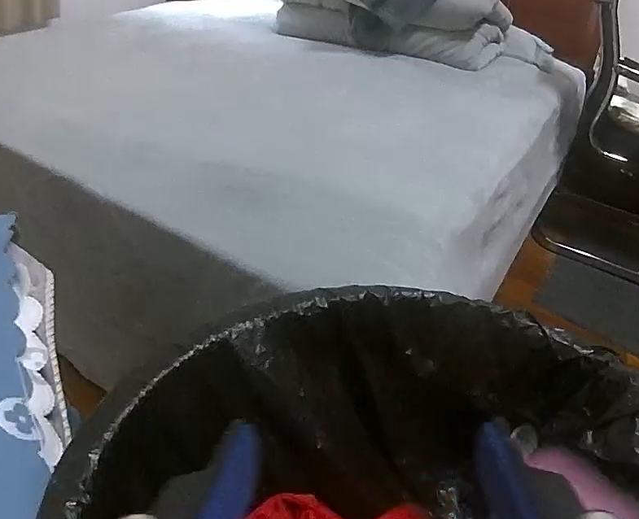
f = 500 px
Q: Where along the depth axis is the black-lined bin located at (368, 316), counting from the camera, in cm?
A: 30
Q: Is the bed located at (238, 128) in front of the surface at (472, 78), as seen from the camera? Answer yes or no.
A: yes
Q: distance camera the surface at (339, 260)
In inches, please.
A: 18
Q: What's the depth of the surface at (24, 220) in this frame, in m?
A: 0.71
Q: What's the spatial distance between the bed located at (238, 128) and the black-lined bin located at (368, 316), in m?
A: 0.46
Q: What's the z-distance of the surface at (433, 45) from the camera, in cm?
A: 128
